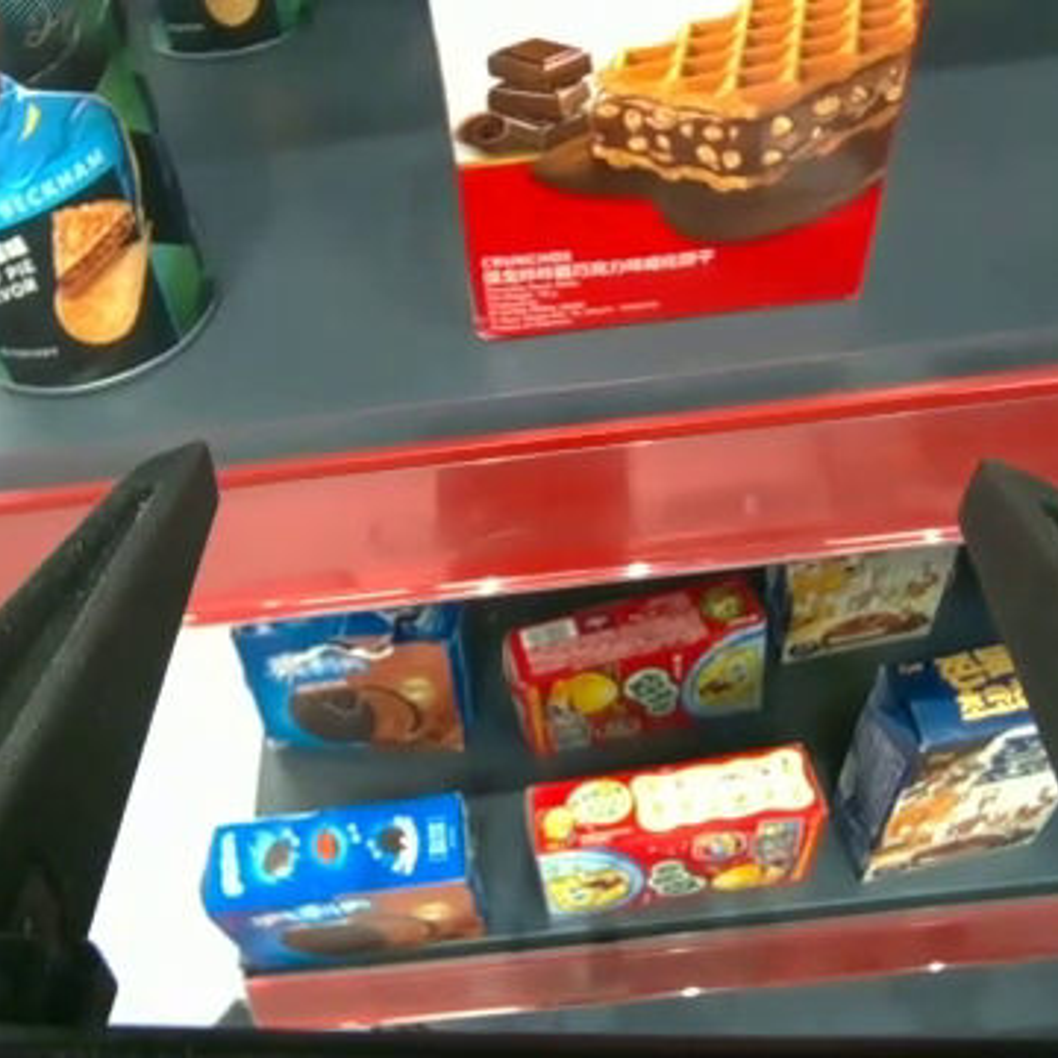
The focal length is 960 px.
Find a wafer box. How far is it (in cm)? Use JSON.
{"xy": [671, 121], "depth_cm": 19.5}
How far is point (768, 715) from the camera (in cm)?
57.1
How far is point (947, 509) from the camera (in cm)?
23.2
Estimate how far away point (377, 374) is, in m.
0.233
